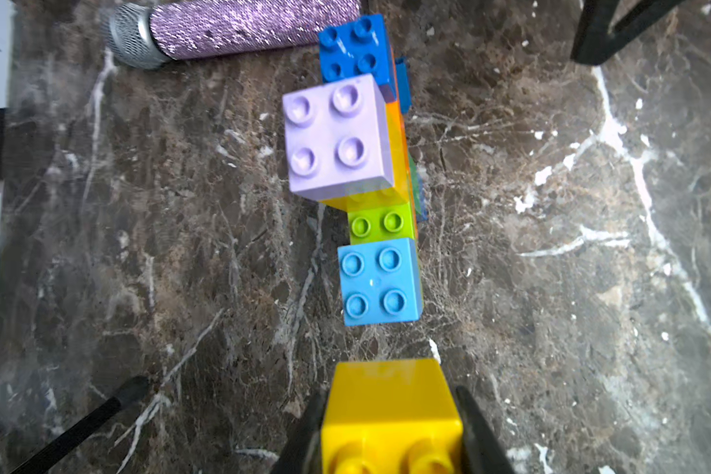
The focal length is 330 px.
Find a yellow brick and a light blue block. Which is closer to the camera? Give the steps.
Yellow brick: pixel (391, 426), depth ≈ 7.1 cm
Light blue block: pixel (381, 285), depth ≈ 13.4 cm
Comparison: 7.1 < 13.4
Answer: yellow brick
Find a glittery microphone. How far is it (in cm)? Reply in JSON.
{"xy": [272, 19], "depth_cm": 25.8}
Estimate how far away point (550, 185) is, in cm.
23.2
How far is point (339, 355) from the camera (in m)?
0.254
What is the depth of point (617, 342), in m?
0.213
